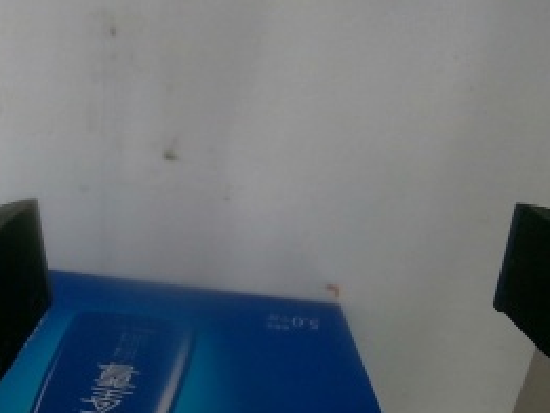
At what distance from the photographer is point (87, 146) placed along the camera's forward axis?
0.258 metres

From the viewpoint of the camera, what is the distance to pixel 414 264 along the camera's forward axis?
30.0 cm

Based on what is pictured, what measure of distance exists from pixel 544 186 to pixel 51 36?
300 millimetres

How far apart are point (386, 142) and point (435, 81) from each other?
4.2cm

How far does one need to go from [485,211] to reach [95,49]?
249 millimetres

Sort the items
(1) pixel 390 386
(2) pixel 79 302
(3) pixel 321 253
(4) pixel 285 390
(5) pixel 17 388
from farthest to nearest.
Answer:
(1) pixel 390 386 → (3) pixel 321 253 → (2) pixel 79 302 → (4) pixel 285 390 → (5) pixel 17 388

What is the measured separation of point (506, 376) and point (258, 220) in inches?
8.19

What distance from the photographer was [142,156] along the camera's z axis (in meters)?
0.263

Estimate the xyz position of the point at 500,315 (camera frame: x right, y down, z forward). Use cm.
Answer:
(14.7, 7.1, 31.8)

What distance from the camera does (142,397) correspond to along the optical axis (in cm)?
19.4

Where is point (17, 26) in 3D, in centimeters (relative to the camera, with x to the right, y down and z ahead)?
(-14.1, -10.0, 23.4)

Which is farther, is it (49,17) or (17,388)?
(49,17)

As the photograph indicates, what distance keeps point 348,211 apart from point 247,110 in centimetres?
8.7

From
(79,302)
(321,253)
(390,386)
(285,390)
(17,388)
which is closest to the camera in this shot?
(17,388)

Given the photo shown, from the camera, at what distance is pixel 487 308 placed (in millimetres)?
316

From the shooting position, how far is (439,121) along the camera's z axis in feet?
0.895

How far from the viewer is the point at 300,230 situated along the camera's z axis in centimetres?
28.6

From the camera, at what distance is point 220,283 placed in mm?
293

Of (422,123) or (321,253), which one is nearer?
(422,123)

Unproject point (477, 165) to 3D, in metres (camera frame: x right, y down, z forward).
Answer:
(0.118, -0.024, 0.283)

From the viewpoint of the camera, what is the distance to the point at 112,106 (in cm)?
25.3

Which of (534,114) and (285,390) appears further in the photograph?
(534,114)

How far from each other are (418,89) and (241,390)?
0.187 meters
